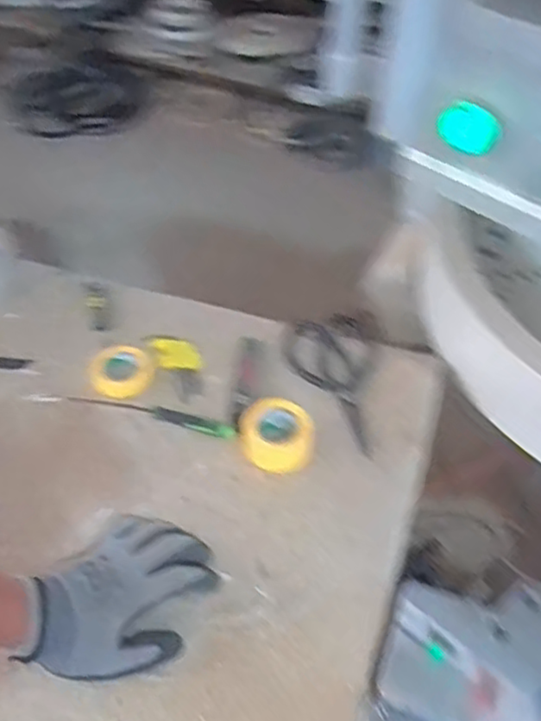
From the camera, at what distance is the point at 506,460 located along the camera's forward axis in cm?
165.0

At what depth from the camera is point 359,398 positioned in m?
0.750

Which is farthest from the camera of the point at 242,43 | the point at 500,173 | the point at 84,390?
the point at 242,43

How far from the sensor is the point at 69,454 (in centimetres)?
69.9

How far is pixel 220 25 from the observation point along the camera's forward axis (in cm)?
254.3

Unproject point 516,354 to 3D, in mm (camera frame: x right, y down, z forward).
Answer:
(256, -5, 734)

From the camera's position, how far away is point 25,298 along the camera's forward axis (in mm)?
856

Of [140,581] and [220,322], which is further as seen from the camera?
[220,322]

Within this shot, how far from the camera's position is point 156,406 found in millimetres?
743

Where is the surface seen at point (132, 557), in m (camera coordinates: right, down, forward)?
(-0.119, 0.169, 0.585)

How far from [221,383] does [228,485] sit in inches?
5.25

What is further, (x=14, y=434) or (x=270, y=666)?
(x=14, y=434)

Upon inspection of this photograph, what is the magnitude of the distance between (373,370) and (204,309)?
0.214m

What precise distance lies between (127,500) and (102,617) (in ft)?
0.442

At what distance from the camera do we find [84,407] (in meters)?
0.739

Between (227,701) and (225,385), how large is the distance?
33.0 cm

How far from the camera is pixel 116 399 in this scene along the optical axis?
746mm

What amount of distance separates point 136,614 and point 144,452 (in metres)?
0.180

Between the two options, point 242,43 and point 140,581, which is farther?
point 242,43

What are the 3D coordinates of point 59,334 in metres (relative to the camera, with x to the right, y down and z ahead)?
(-0.255, -0.032, 0.830)

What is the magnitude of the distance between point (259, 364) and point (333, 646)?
314 millimetres

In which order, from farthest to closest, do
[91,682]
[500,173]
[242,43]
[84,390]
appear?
1. [242,43]
2. [84,390]
3. [91,682]
4. [500,173]

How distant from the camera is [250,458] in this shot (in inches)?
26.96
